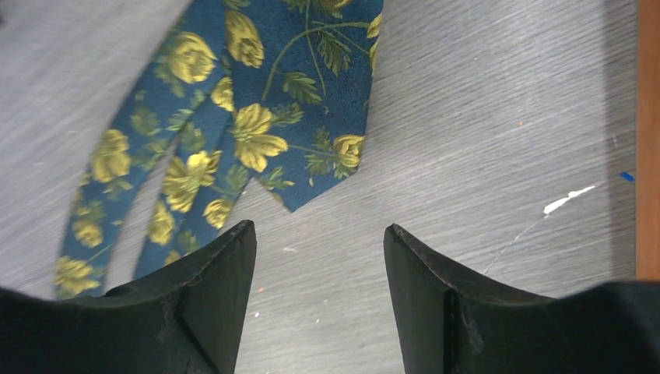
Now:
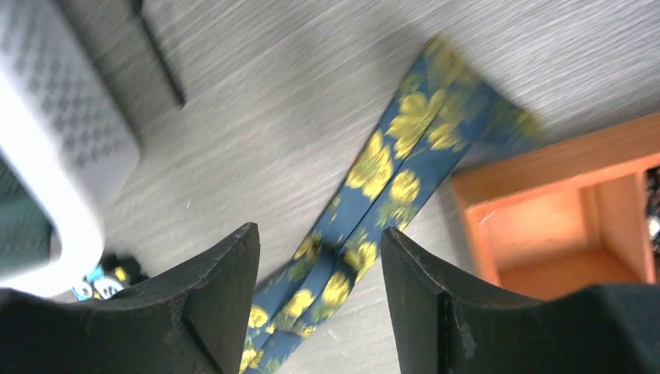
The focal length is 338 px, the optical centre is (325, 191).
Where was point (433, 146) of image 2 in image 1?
out of view
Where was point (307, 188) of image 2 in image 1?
out of view
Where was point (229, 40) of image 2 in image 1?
out of view
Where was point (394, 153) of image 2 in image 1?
out of view
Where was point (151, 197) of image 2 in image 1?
out of view
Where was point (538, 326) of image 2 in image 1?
on the gripper
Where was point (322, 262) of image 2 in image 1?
out of view
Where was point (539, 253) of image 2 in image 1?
out of view
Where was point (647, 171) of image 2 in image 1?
out of view
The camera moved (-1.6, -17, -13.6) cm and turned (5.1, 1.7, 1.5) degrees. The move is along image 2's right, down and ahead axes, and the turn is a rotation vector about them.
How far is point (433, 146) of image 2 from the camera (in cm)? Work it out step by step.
In image 1: out of view, so can't triangulate
Depth by eye ≈ 22.7 cm
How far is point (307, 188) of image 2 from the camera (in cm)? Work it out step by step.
In image 1: out of view, so can't triangulate
Depth by eye ≈ 25.7 cm
